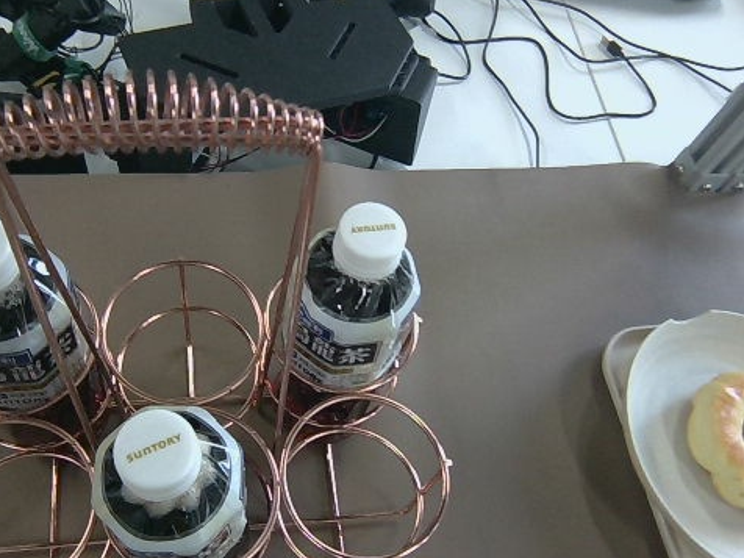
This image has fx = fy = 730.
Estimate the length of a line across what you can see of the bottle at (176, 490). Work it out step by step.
Physical size ≈ 6.3 cm
Edge pixels: (93, 490), (244, 490)
Size in the image = 244 - 93 = 151 px
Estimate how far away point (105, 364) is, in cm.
41.3
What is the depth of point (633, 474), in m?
0.523
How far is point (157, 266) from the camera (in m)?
0.529
